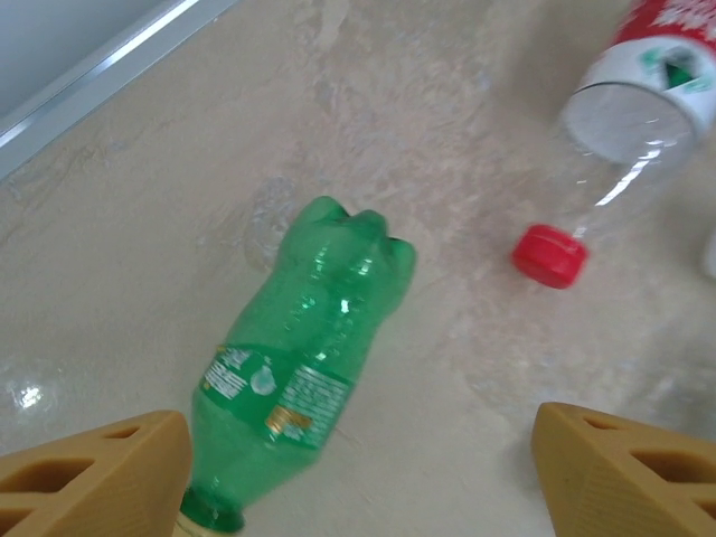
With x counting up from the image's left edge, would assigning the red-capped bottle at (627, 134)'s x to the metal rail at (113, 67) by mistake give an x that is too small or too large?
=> Too large.
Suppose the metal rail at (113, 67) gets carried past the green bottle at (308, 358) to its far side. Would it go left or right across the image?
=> Right.
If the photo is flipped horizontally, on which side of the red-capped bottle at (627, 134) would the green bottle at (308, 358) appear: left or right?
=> Right.
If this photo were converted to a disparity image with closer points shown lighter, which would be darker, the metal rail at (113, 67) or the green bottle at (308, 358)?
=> The metal rail.
